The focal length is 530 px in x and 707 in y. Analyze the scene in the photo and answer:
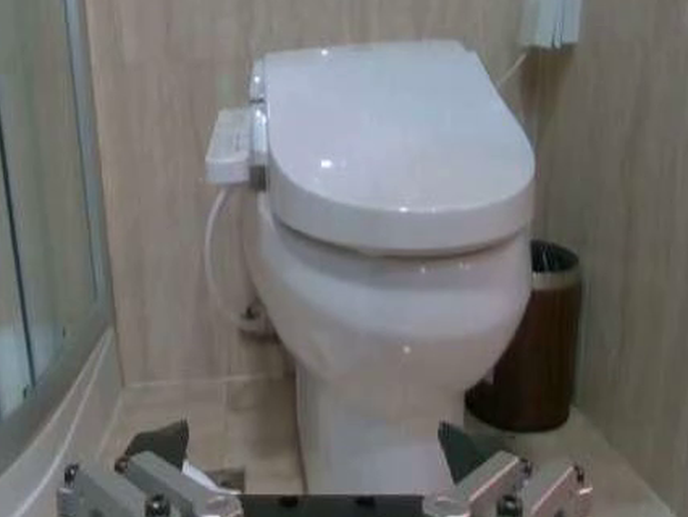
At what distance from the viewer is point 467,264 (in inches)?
24.41

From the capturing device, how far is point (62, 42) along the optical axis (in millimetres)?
1114

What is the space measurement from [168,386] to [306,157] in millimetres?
807

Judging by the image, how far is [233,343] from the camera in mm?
1330

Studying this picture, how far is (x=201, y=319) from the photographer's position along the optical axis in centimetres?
130.5

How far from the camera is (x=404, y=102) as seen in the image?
809 millimetres

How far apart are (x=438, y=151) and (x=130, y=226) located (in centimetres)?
83.2

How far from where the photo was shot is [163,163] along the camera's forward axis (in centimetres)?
121.9

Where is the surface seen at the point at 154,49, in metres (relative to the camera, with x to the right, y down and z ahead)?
(-0.435, -0.359, 1.170)

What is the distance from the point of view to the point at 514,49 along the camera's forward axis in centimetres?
130.5

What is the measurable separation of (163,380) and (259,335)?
26.3 centimetres

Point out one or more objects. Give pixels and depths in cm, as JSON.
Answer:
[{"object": "toilet", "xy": [388, 191], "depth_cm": 62.6}]

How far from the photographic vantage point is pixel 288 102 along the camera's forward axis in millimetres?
824

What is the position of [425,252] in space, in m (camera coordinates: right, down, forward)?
(0.089, -0.005, 0.603)

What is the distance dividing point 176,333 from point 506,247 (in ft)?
2.98

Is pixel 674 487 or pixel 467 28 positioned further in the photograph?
pixel 467 28

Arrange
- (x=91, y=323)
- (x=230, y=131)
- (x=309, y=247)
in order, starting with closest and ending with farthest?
1. (x=309, y=247)
2. (x=230, y=131)
3. (x=91, y=323)

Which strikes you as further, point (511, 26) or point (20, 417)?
point (511, 26)
